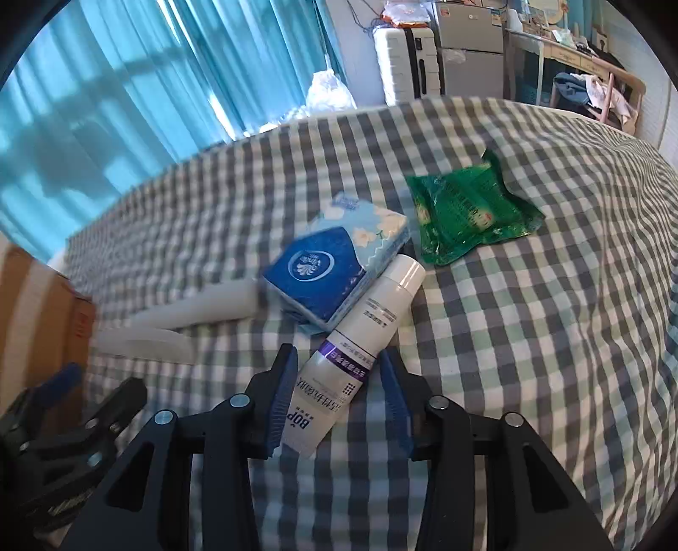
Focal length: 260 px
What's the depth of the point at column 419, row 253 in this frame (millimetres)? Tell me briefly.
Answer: Estimated at 144 millimetres.
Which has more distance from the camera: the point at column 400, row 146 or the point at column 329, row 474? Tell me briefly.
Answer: The point at column 400, row 146 is farther.
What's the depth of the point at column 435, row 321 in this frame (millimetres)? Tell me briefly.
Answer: The point at column 435, row 321 sits about 123 millimetres away.
